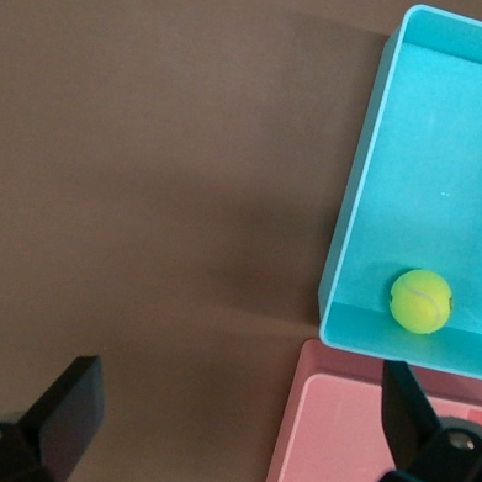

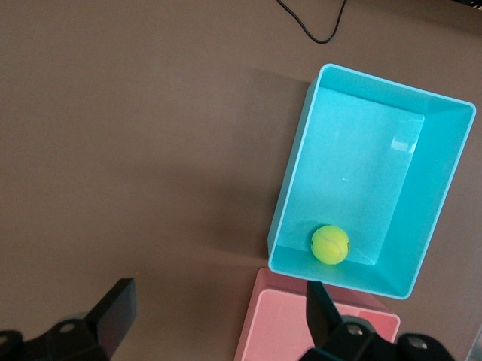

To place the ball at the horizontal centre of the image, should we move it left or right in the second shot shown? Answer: left
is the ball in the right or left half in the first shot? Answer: right
